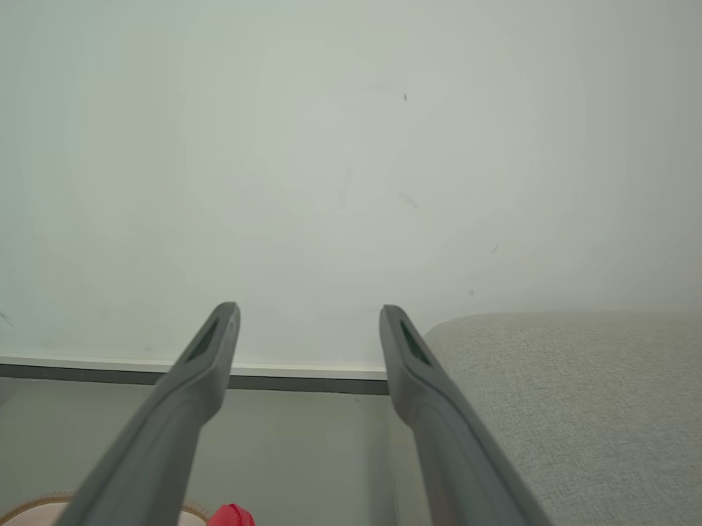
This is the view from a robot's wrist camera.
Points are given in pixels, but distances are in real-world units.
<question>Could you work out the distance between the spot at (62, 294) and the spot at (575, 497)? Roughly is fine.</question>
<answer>913 mm.</answer>
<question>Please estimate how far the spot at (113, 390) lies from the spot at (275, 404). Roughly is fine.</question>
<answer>393 mm.</answer>
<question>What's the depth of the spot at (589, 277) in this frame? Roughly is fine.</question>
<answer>695 mm.</answer>
